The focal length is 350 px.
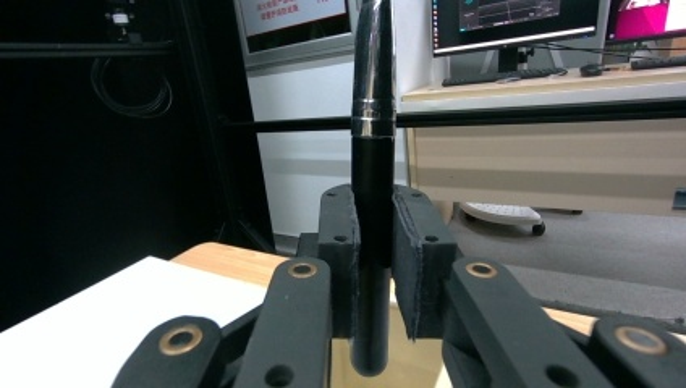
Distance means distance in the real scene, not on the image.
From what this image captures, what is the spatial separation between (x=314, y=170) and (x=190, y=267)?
1.124m

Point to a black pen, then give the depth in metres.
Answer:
(372, 202), 0.099 metres

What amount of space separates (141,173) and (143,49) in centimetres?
42.7

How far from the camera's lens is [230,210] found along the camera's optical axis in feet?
4.847

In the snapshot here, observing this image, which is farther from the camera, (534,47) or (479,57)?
(479,57)

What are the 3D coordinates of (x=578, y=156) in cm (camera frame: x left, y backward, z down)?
(-74.2, -109.8, -11.8)

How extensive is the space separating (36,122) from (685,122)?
1796 millimetres

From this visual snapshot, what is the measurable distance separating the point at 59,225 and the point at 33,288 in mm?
187

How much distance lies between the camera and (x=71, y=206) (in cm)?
107.8

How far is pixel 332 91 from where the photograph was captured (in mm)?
1368

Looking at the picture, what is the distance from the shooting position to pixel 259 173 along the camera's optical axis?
1.496 m

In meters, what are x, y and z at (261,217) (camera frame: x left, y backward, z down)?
(0.365, -1.584, 0.107)

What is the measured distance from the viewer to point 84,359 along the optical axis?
33.1 cm

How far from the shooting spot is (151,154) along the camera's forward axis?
1.274m

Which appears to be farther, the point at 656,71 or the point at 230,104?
the point at 230,104

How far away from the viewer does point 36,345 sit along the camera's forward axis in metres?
0.359

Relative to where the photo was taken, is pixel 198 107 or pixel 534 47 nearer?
pixel 198 107

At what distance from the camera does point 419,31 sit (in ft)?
4.586
